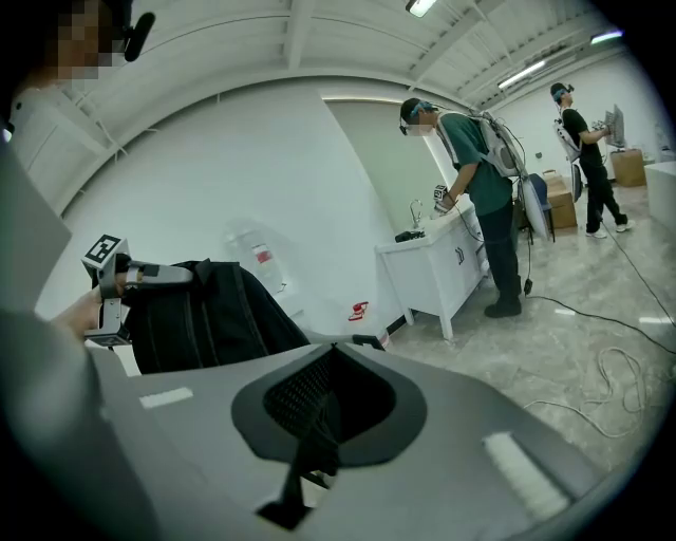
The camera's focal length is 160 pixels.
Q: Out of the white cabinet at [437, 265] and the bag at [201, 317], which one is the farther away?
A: white cabinet
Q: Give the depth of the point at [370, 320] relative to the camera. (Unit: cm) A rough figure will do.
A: 109
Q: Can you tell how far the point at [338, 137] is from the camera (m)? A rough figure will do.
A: 1.27
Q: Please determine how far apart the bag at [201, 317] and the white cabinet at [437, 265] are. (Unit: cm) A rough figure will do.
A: 117
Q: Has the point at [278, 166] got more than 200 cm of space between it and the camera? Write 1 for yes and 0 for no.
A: 0
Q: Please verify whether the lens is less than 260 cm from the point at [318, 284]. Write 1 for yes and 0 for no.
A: 1
